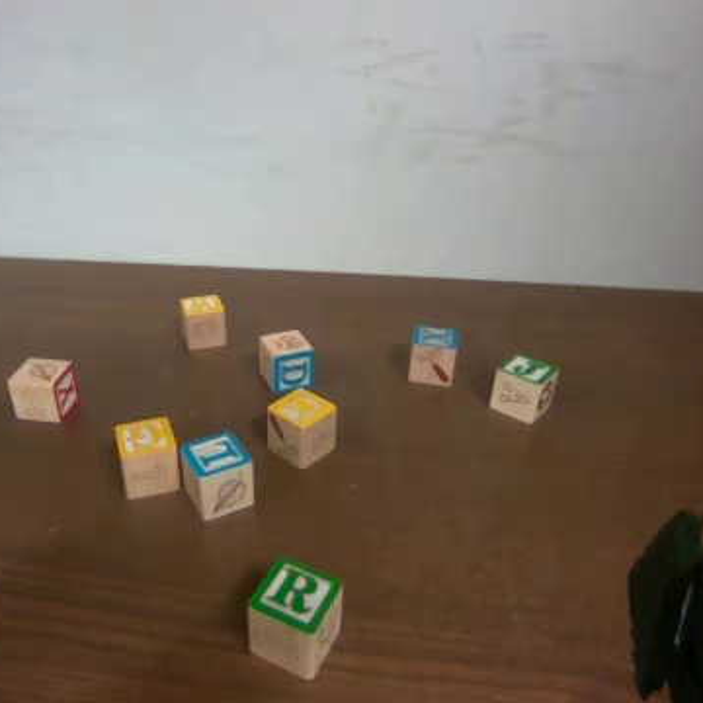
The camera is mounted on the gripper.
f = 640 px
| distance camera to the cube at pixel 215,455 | 336 millimeters |
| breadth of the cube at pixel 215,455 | 36 millimeters |
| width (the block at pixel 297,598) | 38 millimeters |
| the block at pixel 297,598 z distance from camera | 258 millimeters |
